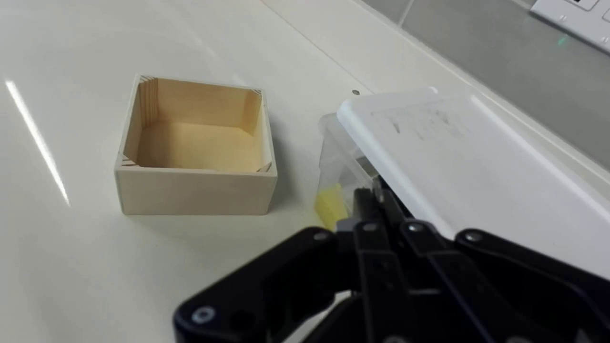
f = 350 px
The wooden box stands 2.4 inches high.
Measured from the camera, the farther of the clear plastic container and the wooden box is the wooden box.
